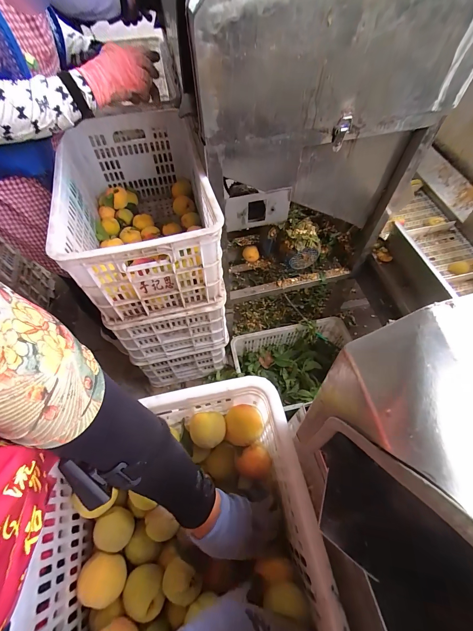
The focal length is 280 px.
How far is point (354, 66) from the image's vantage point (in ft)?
2.096

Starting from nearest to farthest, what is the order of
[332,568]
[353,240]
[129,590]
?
[332,568] → [129,590] → [353,240]

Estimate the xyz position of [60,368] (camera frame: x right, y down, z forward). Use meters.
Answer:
(-0.136, 0.041, 0.218)

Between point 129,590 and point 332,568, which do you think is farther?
point 129,590

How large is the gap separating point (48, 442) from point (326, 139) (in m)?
0.768

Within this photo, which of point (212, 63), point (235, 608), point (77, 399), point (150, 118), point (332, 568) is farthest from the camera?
point (150, 118)

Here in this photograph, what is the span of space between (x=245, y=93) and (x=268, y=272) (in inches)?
49.04

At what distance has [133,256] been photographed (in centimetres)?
58.0

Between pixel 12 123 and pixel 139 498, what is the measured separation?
0.670 meters

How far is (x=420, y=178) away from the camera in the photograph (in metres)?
1.291

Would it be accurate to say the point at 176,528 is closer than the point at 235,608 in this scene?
No

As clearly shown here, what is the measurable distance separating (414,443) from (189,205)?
3.068ft

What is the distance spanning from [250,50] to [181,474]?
2.107 feet

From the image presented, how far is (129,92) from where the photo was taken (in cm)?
56.7

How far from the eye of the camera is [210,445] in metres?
0.455

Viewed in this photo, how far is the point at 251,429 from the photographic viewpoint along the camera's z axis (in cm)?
46.5

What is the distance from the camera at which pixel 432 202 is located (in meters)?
1.304

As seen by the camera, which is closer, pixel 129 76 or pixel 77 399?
pixel 77 399

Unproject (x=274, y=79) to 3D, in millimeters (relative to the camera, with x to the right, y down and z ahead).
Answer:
(70, -439, 526)

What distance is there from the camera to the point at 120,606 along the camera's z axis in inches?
16.08

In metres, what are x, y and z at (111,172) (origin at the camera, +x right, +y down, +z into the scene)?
(-0.395, -0.454, 0.896)

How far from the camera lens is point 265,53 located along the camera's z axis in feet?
1.558

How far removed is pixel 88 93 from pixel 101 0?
1.473 feet
